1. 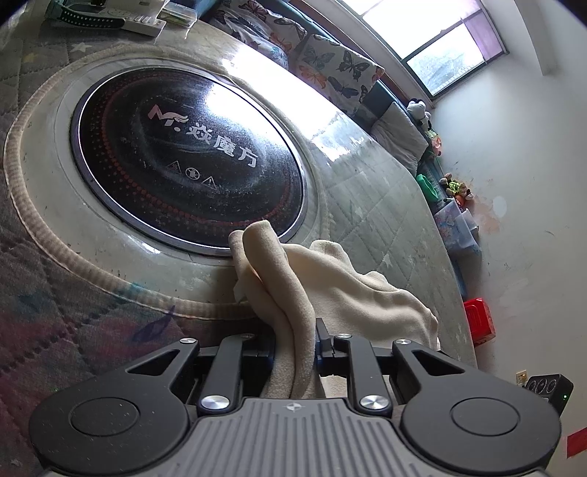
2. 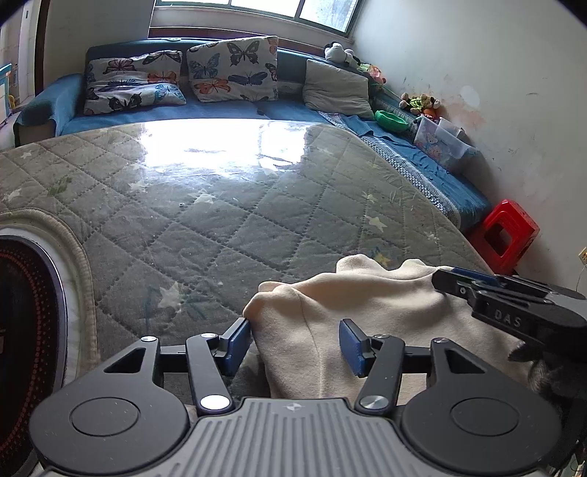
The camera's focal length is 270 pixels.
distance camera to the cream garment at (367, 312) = 181 mm.
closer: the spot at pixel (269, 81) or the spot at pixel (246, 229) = The spot at pixel (246, 229).
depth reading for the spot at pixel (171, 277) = 187 mm.
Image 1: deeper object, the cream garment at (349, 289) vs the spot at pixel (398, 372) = The cream garment at (349, 289).
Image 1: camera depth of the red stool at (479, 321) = 1473 mm.
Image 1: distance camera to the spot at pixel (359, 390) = 67 mm.
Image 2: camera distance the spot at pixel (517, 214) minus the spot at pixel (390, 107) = -765 mm.
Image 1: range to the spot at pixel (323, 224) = 268 mm.
